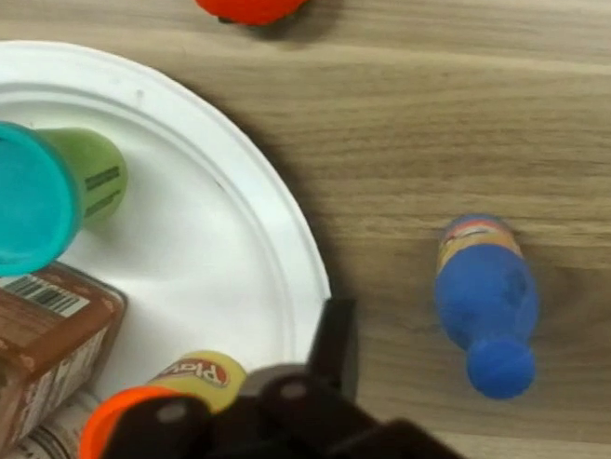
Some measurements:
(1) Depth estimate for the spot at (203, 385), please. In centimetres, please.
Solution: Depth: 27 centimetres.
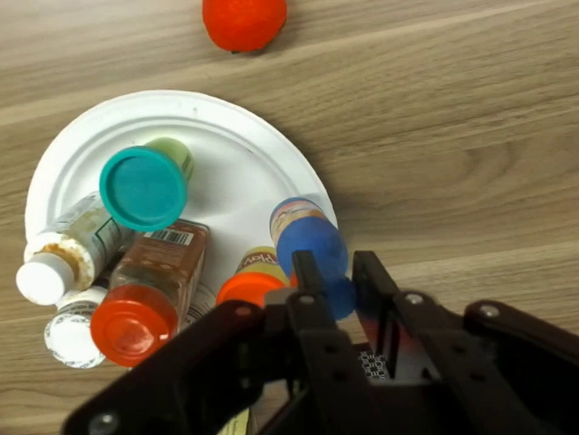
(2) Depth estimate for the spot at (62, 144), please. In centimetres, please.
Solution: Depth: 28 centimetres.
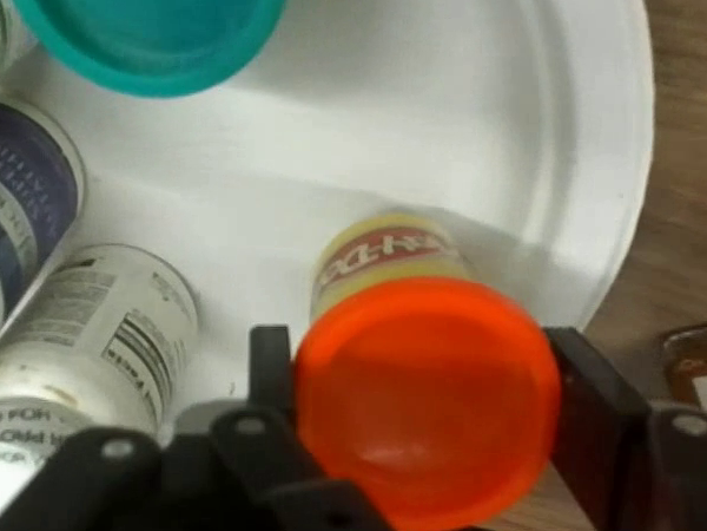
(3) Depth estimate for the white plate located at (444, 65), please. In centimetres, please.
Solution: Depth: 20 centimetres.
